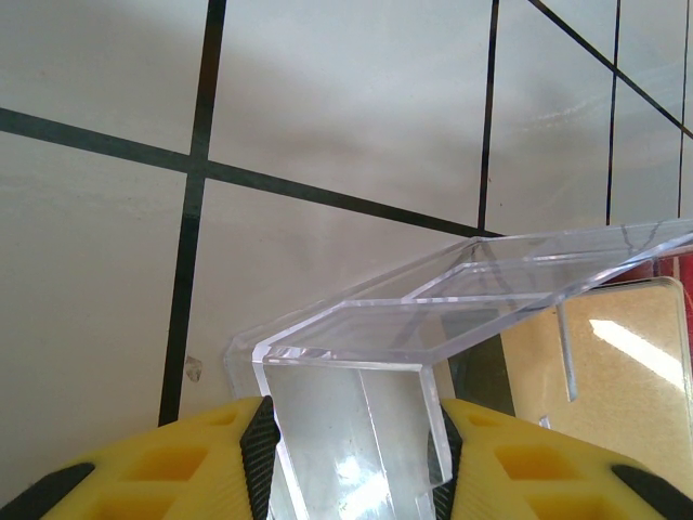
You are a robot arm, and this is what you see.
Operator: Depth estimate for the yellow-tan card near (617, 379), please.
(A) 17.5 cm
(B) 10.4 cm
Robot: (B)
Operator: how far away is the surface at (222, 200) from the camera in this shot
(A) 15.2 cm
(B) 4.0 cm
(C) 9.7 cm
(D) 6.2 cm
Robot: (C)
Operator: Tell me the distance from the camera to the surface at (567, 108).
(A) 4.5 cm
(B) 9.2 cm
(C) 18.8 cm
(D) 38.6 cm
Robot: (C)
